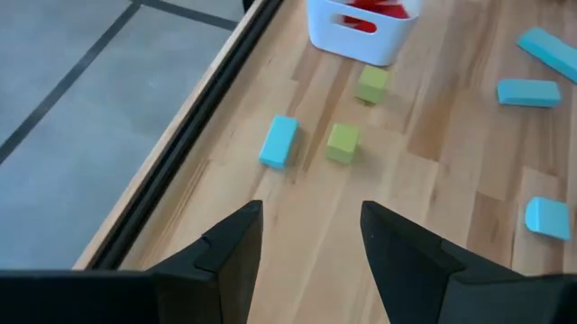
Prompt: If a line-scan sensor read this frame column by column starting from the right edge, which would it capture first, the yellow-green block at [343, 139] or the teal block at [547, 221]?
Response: The teal block.

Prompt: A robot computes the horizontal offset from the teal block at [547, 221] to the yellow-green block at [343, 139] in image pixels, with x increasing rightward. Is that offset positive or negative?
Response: Negative.

